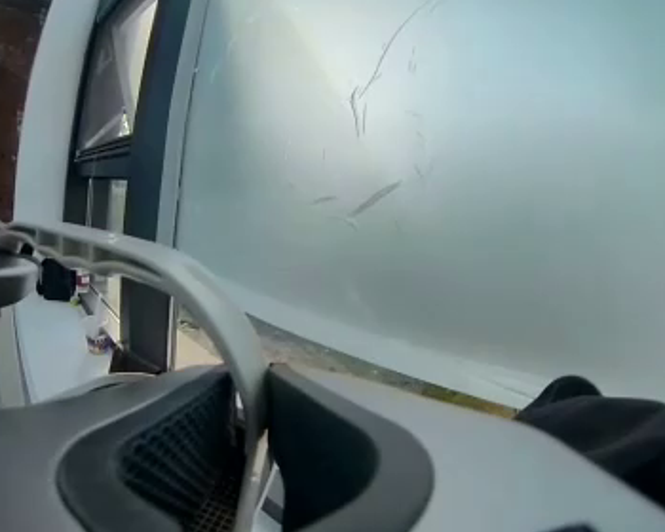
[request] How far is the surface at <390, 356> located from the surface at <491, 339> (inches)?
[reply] 5.3
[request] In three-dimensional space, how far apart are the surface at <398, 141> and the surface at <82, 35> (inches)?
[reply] 64.4
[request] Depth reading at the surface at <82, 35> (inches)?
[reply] 30.7
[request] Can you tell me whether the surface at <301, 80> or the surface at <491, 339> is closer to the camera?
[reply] surface at <491, 339>
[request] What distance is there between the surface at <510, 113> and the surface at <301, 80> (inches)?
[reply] 12.9
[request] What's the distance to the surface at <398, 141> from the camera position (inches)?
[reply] 14.8
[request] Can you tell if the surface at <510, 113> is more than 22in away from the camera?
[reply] No
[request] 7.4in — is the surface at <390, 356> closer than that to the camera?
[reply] No
